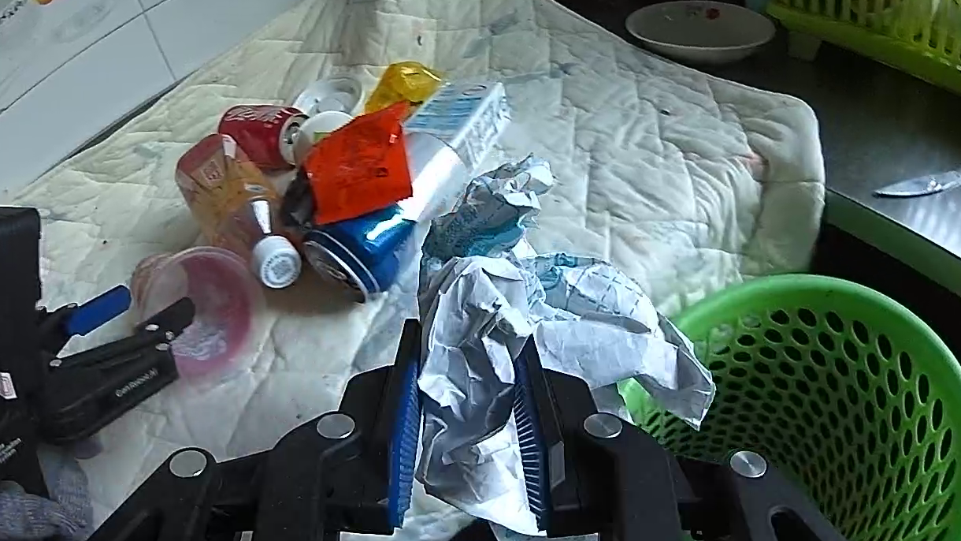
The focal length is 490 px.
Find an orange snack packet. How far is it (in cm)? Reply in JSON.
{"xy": [355, 170], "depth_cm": 29.3}
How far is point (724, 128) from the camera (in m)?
0.35
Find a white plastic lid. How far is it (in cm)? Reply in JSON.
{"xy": [276, 263], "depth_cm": 28.7}
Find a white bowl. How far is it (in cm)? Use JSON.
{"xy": [688, 31], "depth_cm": 53.8}
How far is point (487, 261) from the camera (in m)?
0.13
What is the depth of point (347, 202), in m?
0.28
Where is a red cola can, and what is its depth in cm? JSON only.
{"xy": [264, 131], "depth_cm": 45.9}
